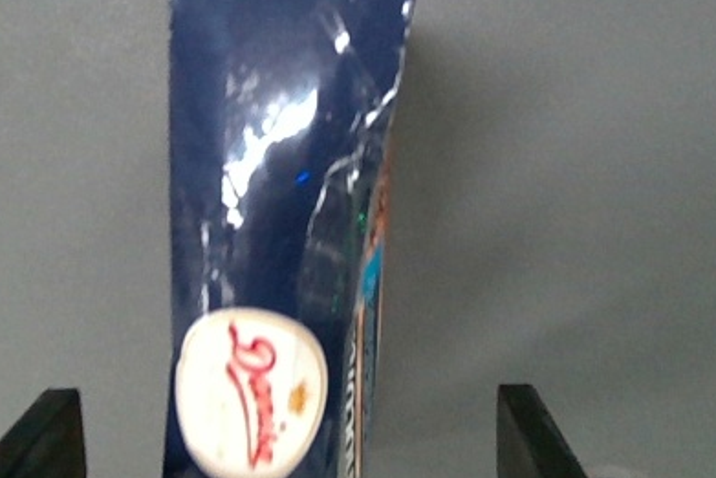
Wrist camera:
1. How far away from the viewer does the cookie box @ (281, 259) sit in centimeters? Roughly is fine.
12 centimeters
